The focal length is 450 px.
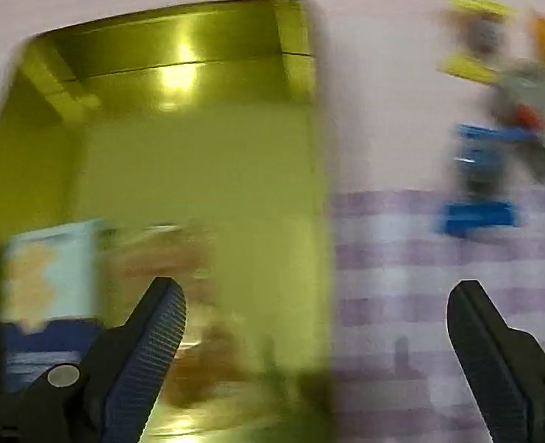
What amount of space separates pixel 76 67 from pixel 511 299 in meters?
0.278

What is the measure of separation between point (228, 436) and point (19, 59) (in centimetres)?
23.1

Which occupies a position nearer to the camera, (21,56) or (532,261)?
(532,261)

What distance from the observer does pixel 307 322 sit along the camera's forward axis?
0.204m

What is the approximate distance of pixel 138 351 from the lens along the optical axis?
8.8 cm

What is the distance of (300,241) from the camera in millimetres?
218

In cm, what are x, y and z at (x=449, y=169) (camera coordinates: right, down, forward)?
(9.0, -2.5, 21.9)

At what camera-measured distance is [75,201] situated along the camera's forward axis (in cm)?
24.1

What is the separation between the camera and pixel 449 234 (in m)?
0.208

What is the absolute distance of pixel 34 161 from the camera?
247mm

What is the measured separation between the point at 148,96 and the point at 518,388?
24.7cm

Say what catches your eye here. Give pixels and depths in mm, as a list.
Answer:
- gold tin (196,138): 245 mm

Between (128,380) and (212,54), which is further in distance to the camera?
(212,54)

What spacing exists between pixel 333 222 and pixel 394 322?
2.23 inches

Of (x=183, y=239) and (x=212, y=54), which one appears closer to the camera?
(x=183, y=239)

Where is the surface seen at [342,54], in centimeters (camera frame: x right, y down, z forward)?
(4.1, -9.8, 25.2)

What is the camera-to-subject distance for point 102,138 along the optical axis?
25.3 centimetres

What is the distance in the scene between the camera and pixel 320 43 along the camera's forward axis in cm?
25.7
